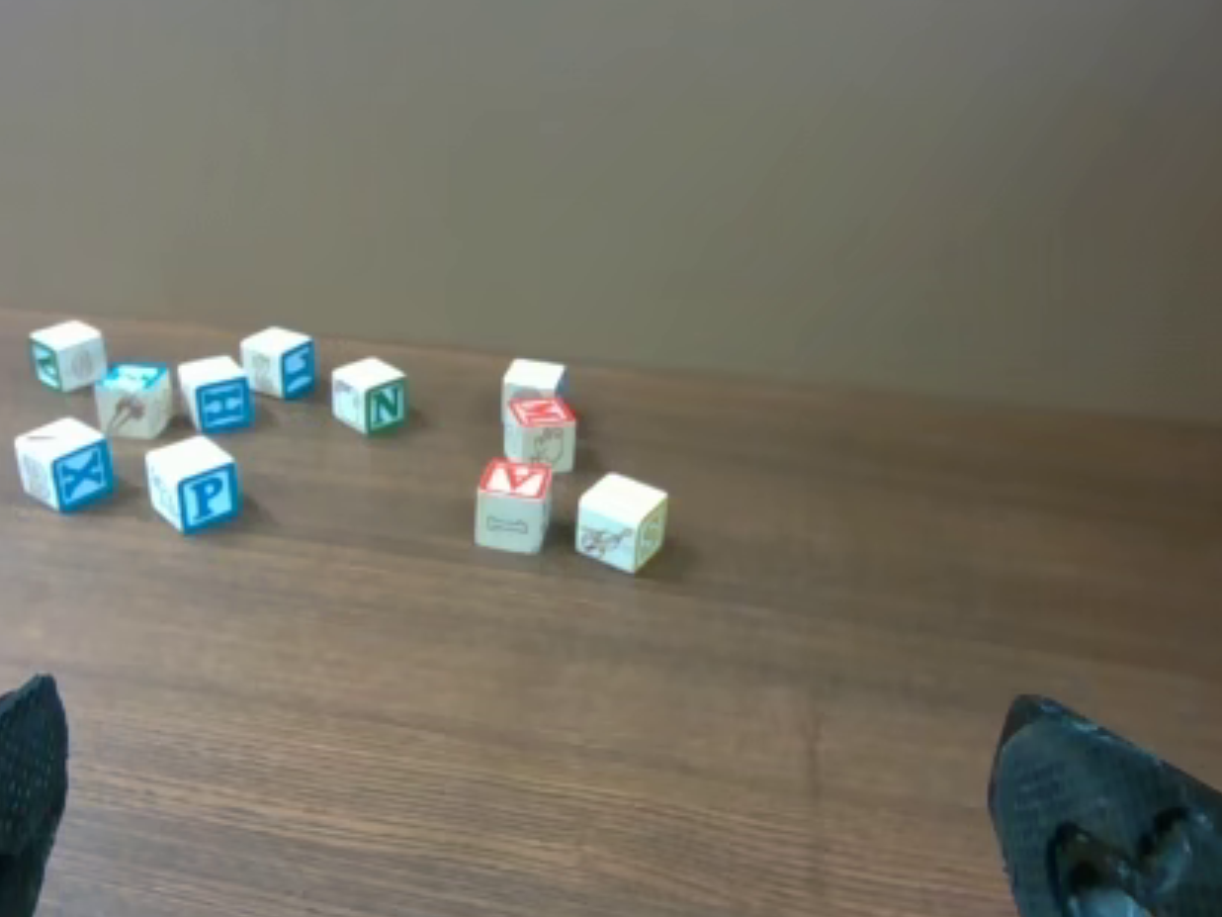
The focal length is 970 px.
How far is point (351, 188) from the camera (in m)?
0.604
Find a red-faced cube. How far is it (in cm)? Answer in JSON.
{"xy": [544, 425], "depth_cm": 49.1}
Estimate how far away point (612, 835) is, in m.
0.304
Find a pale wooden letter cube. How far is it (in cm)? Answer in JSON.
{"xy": [134, 396], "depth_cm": 50.6}
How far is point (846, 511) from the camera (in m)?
0.484
